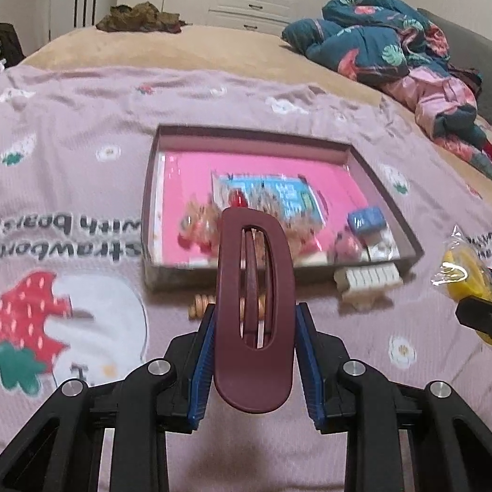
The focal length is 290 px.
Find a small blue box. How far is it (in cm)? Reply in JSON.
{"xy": [367, 220], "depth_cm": 32.8}
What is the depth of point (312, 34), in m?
1.079
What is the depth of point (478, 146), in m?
0.816
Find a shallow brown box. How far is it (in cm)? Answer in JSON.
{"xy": [170, 137], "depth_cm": 36.6}
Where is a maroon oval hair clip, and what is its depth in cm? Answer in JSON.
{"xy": [251, 376], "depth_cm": 9.4}
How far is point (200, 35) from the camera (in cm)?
106.1
